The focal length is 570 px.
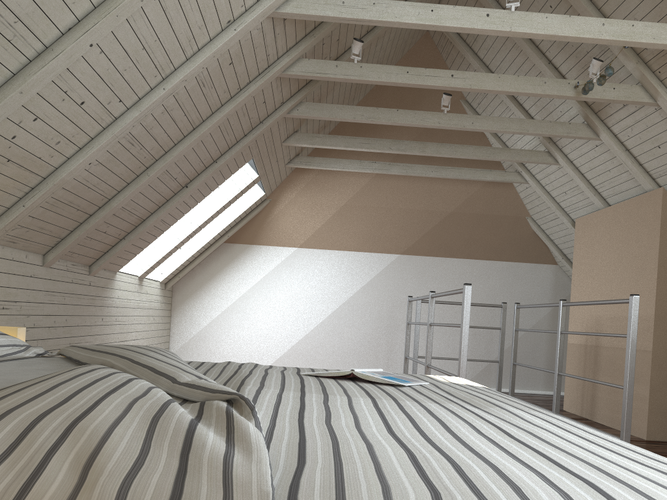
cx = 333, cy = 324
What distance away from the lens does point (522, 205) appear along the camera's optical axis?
5322 millimetres

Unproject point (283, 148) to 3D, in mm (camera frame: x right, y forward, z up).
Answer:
(-376, 4324, 1327)

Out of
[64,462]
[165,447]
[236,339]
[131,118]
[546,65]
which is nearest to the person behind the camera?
[64,462]

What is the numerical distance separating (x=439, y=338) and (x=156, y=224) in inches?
120

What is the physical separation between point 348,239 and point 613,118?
2627mm

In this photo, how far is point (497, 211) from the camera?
17.6 ft

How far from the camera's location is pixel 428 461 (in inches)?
26.9

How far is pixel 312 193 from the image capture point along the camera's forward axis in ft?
17.3

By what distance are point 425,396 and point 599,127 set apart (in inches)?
121

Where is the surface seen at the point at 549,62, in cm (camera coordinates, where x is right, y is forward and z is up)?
(134, 356, 163)

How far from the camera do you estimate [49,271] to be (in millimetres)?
2941

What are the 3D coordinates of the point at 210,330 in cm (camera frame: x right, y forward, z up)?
(-120, 558, -6)

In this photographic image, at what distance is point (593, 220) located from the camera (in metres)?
4.31

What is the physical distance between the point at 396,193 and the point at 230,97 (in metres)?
2.61

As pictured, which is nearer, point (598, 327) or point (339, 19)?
point (339, 19)

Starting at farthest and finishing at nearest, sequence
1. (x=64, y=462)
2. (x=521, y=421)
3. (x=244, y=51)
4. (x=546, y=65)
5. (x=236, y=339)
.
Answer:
(x=236, y=339), (x=546, y=65), (x=244, y=51), (x=521, y=421), (x=64, y=462)

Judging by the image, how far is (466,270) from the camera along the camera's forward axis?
5672 millimetres

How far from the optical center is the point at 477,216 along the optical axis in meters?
5.39

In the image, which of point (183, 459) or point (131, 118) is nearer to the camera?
point (183, 459)

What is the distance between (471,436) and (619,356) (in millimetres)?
3449

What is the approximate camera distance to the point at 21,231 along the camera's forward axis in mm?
2495

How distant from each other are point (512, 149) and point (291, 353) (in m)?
2.72

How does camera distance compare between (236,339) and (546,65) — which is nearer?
(546,65)
